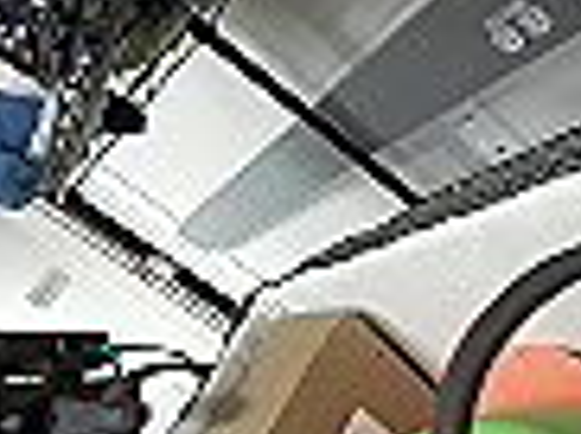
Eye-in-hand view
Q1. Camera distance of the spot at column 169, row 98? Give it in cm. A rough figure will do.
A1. Estimated at 112 cm.

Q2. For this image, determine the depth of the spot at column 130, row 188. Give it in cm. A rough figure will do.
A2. About 163 cm.

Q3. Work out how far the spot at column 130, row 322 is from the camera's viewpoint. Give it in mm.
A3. 2866 mm, roughly.

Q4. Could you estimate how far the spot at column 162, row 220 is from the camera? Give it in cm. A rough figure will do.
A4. I'd say 171 cm.

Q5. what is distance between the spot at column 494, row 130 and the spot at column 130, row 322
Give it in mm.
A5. Just about 2450 mm.

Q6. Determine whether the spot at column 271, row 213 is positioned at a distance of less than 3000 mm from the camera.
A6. yes

